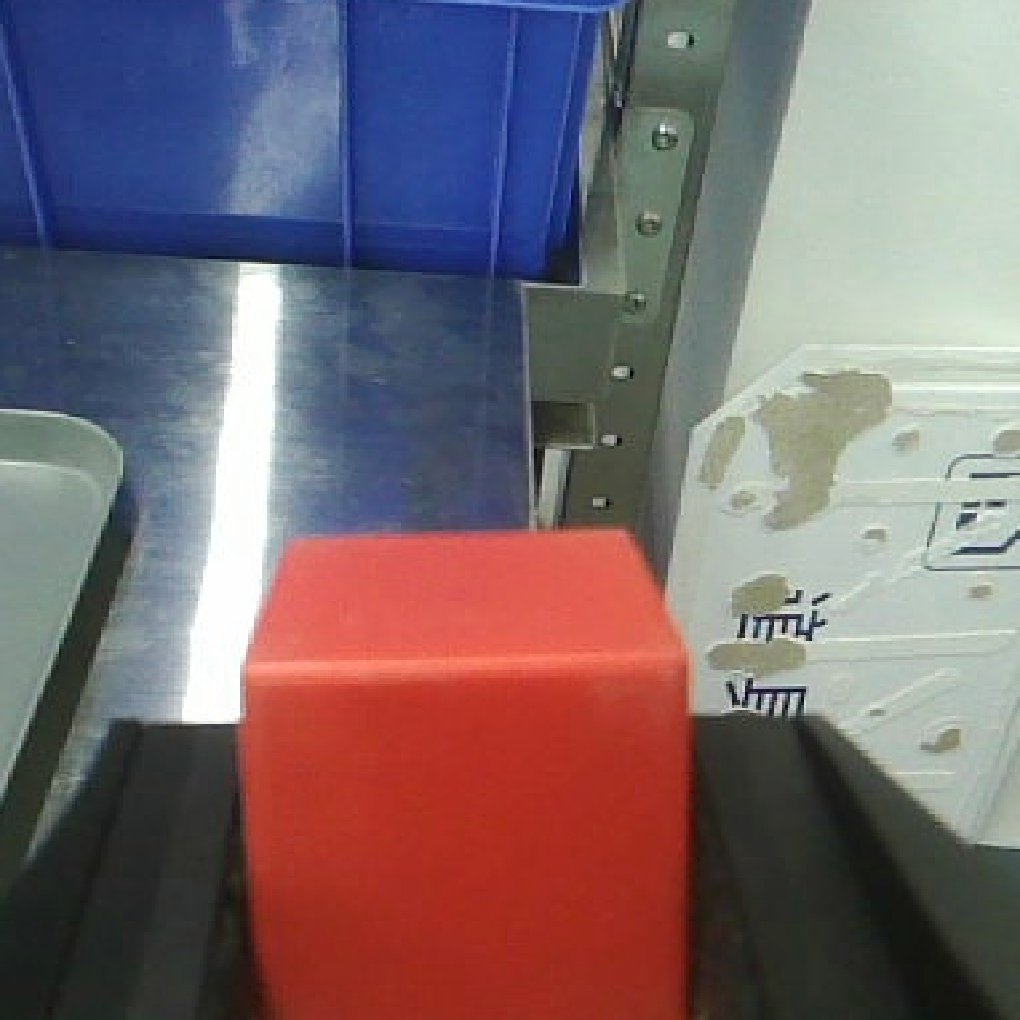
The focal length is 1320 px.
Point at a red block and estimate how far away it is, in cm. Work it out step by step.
Position in the image: (468, 732)
Endpoints: (246, 803), (686, 789)
Apparent size = √((686 − 246)² + (803 − 789)²) = 440 px
True size ≈ 3.2 cm
Depth = focal length × true size / apparent size = 1320 × 3.2 / 440 = 9.6 cm
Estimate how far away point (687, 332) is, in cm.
94.3
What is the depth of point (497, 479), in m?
0.463
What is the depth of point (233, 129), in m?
0.550
